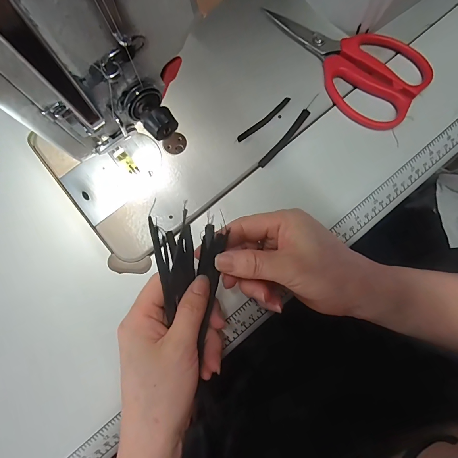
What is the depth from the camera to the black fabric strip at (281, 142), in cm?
30.1
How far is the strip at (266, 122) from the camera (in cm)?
30.5
